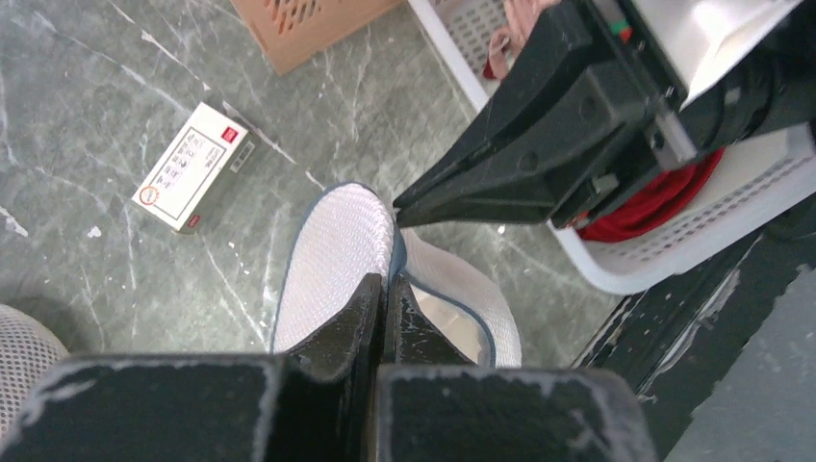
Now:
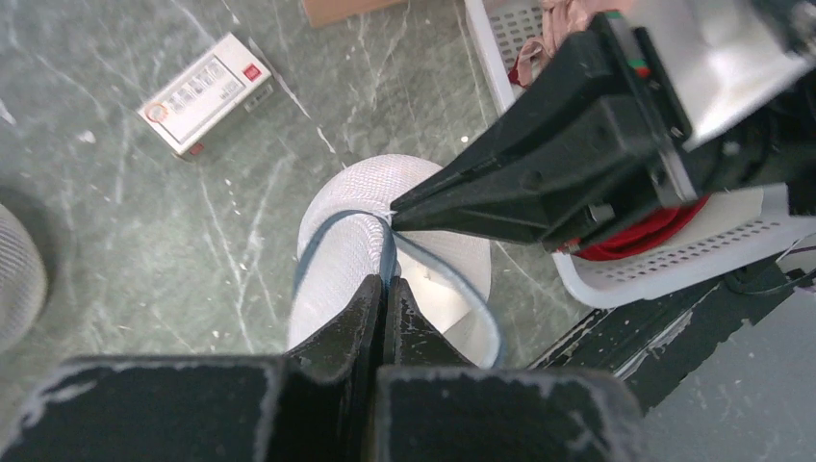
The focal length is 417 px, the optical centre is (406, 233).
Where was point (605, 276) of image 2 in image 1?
[629, 257]
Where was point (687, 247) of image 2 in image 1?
[712, 207]
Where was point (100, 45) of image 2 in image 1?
[88, 143]
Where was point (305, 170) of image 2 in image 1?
[302, 216]
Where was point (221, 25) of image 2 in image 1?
[194, 95]
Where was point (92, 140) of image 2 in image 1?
[99, 233]
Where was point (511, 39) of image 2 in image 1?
[478, 36]
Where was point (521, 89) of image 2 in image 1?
[497, 82]
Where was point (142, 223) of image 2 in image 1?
[160, 303]
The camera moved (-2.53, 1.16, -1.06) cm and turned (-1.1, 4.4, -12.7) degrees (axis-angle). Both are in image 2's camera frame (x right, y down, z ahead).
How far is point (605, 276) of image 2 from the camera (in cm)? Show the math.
Same point in image 1: (629, 257)
Lens distortion: small
With the camera's turn undone = (629, 257) rotated by (1.1, -4.4, 12.7) degrees = (580, 291)
Parallax in x = 580 - 605 = -25 px
Pixels from centre = 580 - 406 = 174 px
Depth = (focal length * move right - pixels from centre * move ahead) / parallax = (417 * (-2.53) - 174 * (-1.06)) / (-25) = (-1055.01 - (-184.44)) / (-25) = -870.57 / (-25) = 34.8 cm
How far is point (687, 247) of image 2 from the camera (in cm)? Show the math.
Same point in image 1: (712, 207)
Lens distortion: small
With the camera's turn undone = (712, 207) rotated by (1.1, -4.4, 12.7) degrees = (665, 262)
Parallax in x = 665 - 687 = -22 px
Pixels from centre = 665 - 406 = 259 px
Depth = (focal length * move right - pixels from centre * move ahead) / parallax = (417 * (-2.53) - 259 * (-1.06)) / (-22) = (-1055.01 - (-274.54)) / (-22) = -780.47 / (-22) = 35.5 cm
